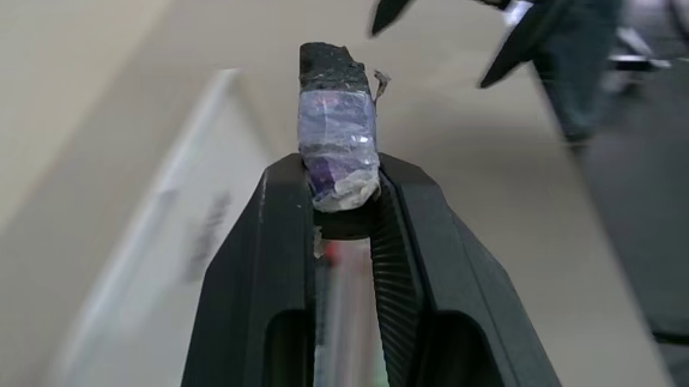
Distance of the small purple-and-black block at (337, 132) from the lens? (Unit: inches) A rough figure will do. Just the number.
4

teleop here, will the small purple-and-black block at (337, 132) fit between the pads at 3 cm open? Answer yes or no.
Yes.

